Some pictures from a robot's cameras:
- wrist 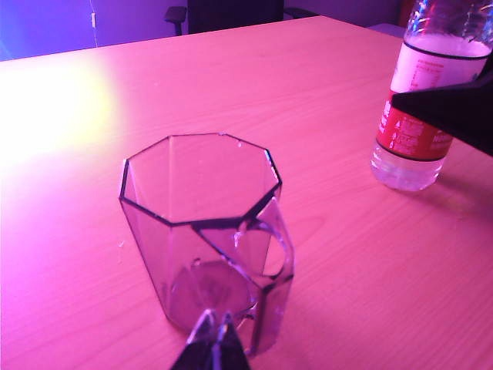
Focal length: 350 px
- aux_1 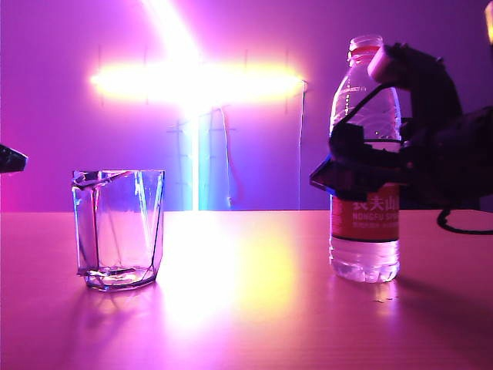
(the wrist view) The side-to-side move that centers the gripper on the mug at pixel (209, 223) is 0.01 metres left.
